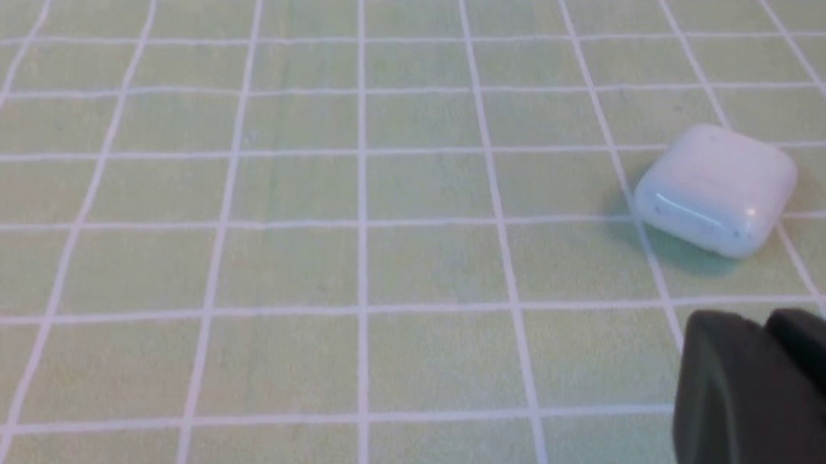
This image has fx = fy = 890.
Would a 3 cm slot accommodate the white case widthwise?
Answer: No
